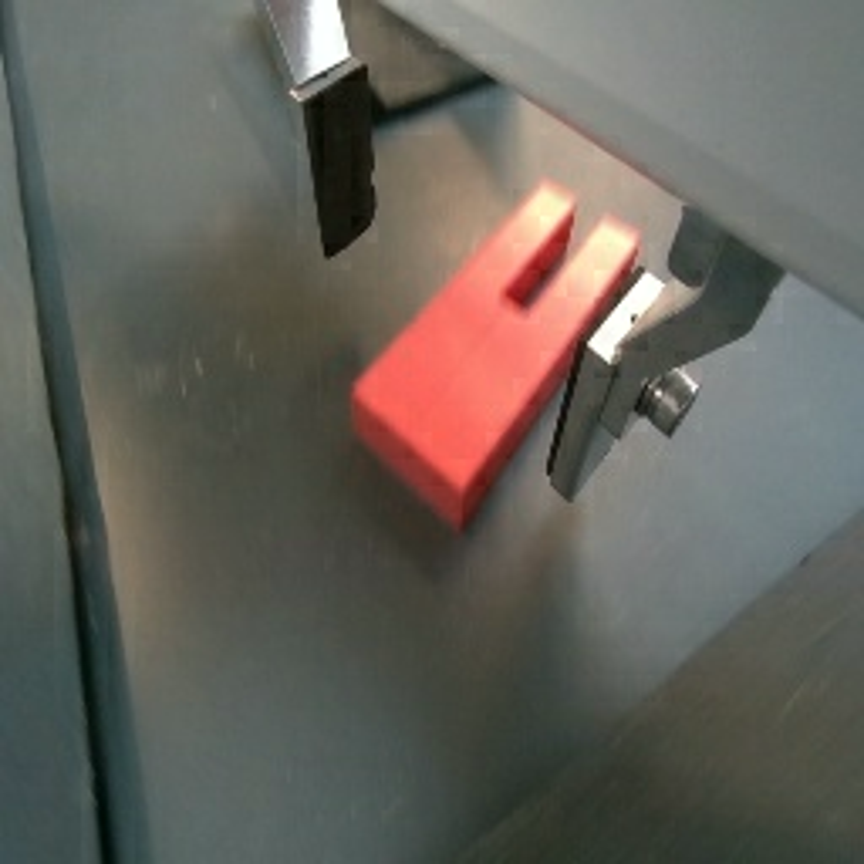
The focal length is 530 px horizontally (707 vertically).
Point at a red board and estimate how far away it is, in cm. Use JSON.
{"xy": [450, 399], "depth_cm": 14.6}
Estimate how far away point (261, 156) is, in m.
0.229
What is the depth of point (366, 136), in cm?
15.2
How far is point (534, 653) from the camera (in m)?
0.127
